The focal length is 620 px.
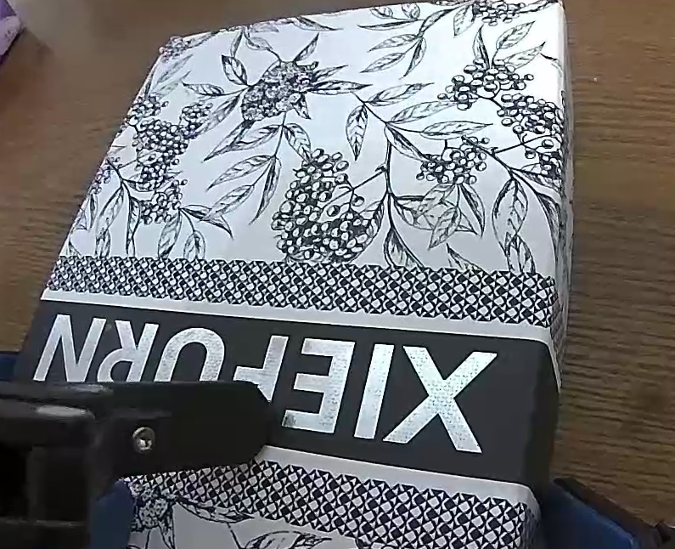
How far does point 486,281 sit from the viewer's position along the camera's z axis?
0.14m

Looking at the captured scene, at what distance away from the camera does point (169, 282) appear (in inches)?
6.87

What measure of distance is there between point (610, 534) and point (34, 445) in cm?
8.9

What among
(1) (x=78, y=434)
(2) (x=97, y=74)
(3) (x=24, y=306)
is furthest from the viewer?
(2) (x=97, y=74)

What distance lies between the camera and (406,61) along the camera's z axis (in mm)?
188

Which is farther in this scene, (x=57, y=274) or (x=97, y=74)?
(x=97, y=74)

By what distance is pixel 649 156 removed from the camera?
7.36 inches

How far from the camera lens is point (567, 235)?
0.17 m

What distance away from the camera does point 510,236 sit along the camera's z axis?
14.6cm

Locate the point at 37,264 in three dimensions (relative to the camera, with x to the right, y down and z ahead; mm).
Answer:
(-134, -6, 262)

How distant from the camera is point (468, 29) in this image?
18.7cm

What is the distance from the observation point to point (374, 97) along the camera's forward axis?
18.4 centimetres

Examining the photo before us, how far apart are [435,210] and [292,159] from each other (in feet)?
0.16

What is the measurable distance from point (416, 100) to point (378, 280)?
0.06 metres

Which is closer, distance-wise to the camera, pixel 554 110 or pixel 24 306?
pixel 554 110

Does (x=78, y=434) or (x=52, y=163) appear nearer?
(x=78, y=434)

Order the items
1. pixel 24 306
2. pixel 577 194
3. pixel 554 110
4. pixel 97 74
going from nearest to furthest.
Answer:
pixel 554 110, pixel 577 194, pixel 24 306, pixel 97 74

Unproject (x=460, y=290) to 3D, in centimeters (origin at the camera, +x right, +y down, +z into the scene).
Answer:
(2.8, 0.3, 14.3)

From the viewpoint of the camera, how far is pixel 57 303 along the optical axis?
188mm

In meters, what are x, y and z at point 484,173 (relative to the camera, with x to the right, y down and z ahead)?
(0.037, -0.026, 0.157)

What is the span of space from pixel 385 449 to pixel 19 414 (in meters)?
0.08

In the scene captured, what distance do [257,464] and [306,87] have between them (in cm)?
11.9

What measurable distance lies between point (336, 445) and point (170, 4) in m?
0.30
